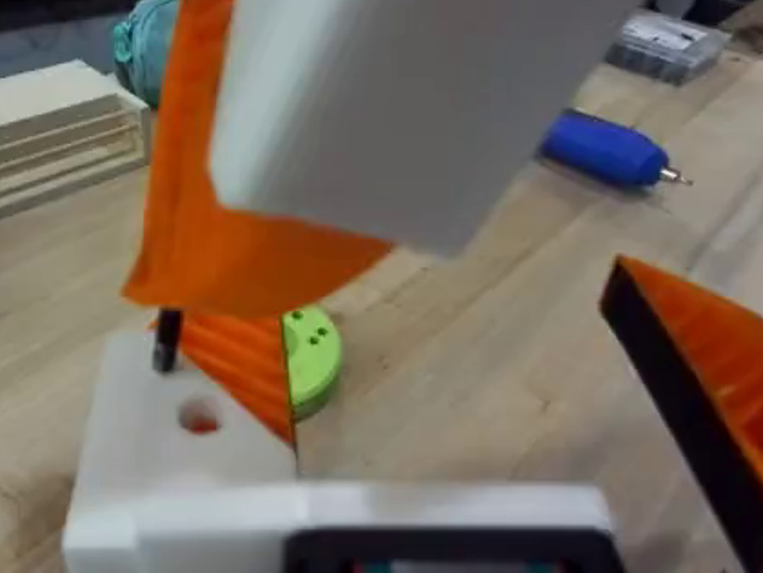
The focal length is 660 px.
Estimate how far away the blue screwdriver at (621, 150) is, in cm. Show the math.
True size ≈ 4.9 cm
Opposite edges: (607, 185), (631, 128)
Size in the image = √((631 − 607)² + (185 − 128)²) = 62 px
Depth = focal length × true size / size in the image = 660 × 4.9 / 62 = 52.2 cm
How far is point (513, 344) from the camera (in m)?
0.41
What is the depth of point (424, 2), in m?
0.07
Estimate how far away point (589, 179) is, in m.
0.57
